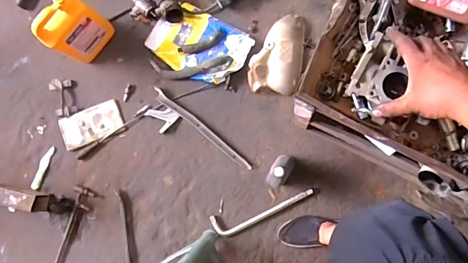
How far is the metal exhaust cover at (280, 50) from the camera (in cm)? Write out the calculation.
Endpoints: (287, 14), (287, 95)
Real size ≈ 29.6 cm
Apparent size = 95 − 14 = 81 px
Focal length ≈ 370 px
Depth = focal length × real size ÷ apparent size = 370 × 29.6 ÷ 81 = 135.2 cm
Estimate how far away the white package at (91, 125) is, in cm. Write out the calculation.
Endpoints: (62, 136), (121, 113)
Real size ≈ 24.7 cm
Apparent size = √((121 − 62)² + (136 − 113)²) = 63 px
Depth = focal length × real size ÷ apparent size = 370 × 24.7 ÷ 63 = 145.1 cm
